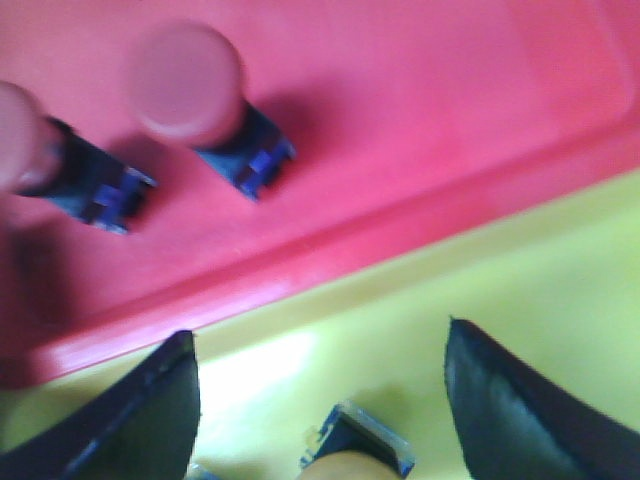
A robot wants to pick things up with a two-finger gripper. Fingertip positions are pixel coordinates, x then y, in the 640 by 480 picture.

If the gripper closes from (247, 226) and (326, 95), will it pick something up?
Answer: No

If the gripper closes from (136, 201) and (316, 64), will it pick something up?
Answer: Yes

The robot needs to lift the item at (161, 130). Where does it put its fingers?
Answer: [[153, 172], [276, 59]]

